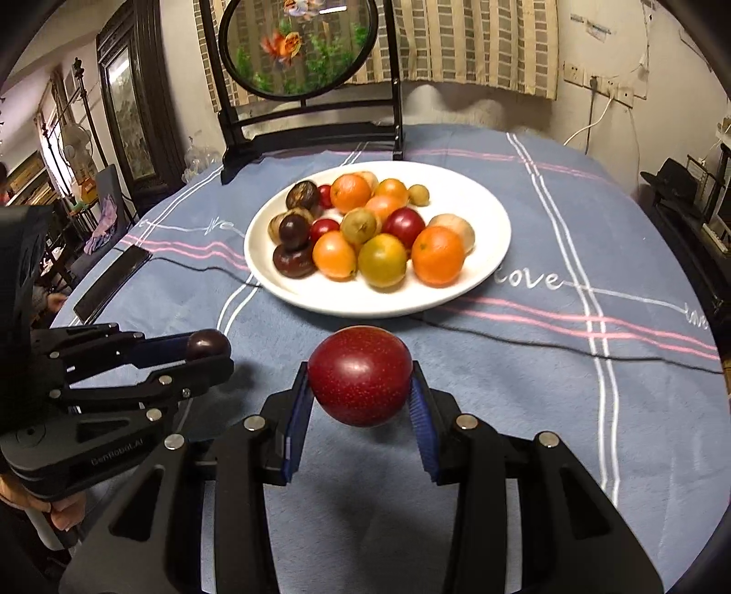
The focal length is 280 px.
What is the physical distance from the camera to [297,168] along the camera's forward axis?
0.44m

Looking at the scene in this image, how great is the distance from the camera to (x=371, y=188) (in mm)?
304

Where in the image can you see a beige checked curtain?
[480,41]

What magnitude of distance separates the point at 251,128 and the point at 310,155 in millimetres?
951

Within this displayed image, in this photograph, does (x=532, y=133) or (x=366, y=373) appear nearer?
(x=366, y=373)

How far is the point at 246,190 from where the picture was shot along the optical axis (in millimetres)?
411

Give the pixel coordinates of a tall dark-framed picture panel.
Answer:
(128, 119)

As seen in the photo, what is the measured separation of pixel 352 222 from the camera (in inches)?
8.23

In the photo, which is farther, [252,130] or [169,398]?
[252,130]

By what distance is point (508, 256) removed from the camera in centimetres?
23.8

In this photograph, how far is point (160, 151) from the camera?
42.48 inches

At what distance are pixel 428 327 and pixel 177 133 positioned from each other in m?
1.76

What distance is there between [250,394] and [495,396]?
0.545 feet

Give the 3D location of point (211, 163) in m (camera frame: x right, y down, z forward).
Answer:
(-0.810, -0.726, 1.235)

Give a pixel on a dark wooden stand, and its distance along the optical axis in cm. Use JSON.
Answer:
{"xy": [320, 139], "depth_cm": 46.6}

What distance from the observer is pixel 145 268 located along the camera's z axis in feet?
1.02

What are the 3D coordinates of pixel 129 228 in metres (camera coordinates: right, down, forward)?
(-1.818, -0.550, 1.595)

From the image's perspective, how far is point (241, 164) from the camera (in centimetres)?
51.2

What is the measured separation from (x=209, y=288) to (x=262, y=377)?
12.6 cm

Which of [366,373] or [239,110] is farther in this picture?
[239,110]
